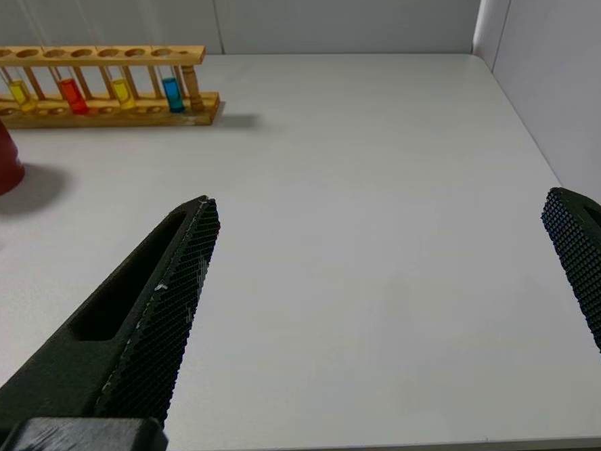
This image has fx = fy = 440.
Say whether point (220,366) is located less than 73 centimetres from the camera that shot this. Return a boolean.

true

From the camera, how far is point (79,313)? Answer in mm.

87 millimetres

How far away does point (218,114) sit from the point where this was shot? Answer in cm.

57.6 centimetres

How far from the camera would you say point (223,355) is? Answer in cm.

31.6 centimetres

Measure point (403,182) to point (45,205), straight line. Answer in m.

0.360 metres

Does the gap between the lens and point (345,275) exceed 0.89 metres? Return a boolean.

false

